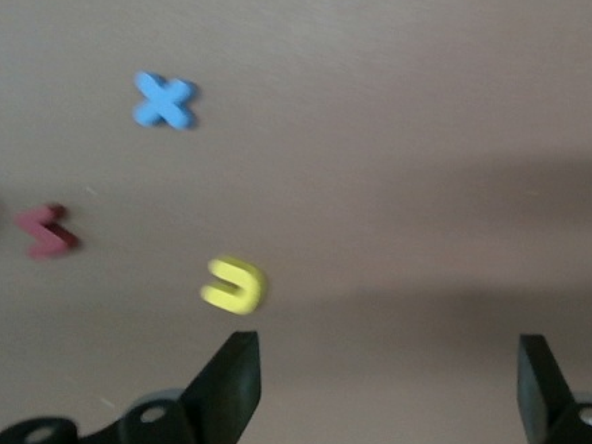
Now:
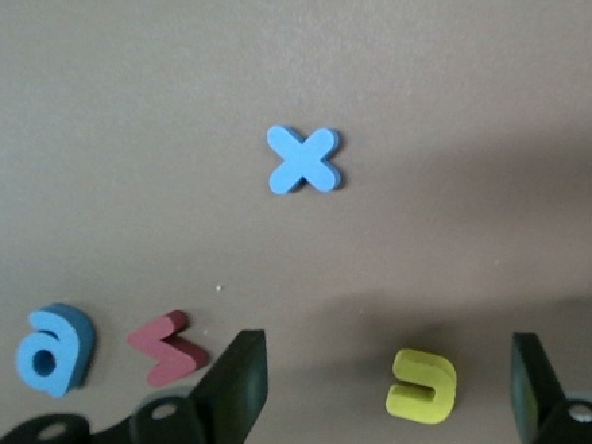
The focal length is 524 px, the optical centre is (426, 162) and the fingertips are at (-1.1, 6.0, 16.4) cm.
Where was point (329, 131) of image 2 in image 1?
[186, 82]
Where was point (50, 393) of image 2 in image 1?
out of view
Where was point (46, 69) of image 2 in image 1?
out of view
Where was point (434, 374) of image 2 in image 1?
[243, 276]
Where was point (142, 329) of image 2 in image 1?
[26, 214]
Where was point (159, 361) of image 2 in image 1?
[37, 240]
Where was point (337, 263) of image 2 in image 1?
[183, 184]
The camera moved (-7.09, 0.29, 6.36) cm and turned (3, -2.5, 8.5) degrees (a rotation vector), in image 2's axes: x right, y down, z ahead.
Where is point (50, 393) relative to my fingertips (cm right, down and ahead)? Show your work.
In image 1: out of view, so can't triangulate
Depth ≈ 20.2 cm
Right of the camera ≈ -14.7 cm
Down from the camera ≈ 9.0 cm
Offset = (right, down, depth) − fingertips = (-14.7, 9.0, 20.2) − (-1.1, 6.0, 16.4) = (-13.6, 3.0, 3.8) cm
Between the fingers? no
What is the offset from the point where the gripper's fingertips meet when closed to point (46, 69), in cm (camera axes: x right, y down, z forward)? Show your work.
In image 1: out of view, so can't triangulate
Depth ≈ 19.9 cm
Right of the camera ≈ -14.7 cm
Down from the camera ≈ -3.6 cm
Offset = (right, down, depth) − fingertips = (-14.7, -3.6, 19.9) − (-1.1, 6.0, 16.4) = (-13.6, -9.6, 3.5) cm
Between the fingers? no
